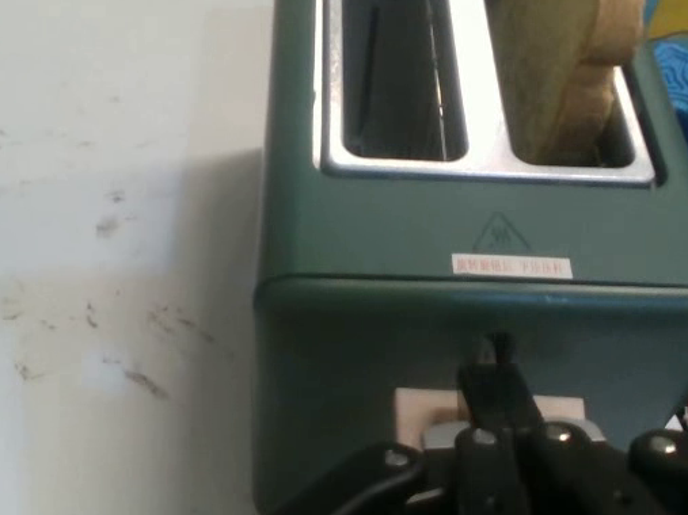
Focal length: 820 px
closest to cam between point (239, 376) and the toaster at (491, 221)? the toaster at (491, 221)
Find the distance between point (443, 270) and the camera. about 204 millimetres
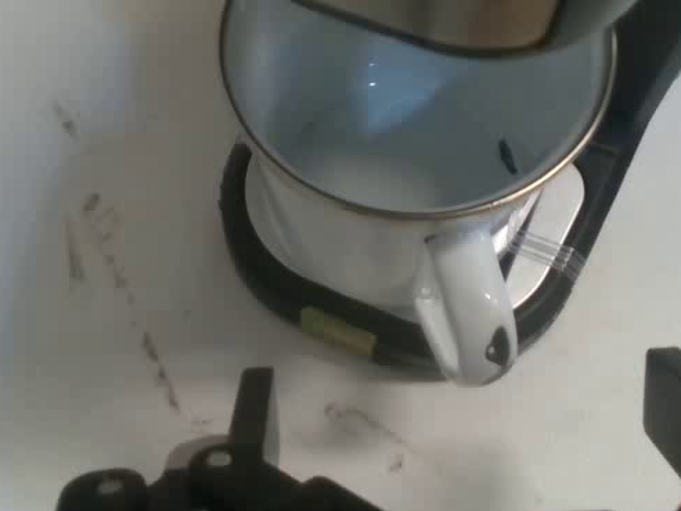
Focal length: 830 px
closest to cam between the mug at (413, 209) and point (237, 326)? the mug at (413, 209)
Find the distance between point (656, 4) and the camera. about 209 millimetres
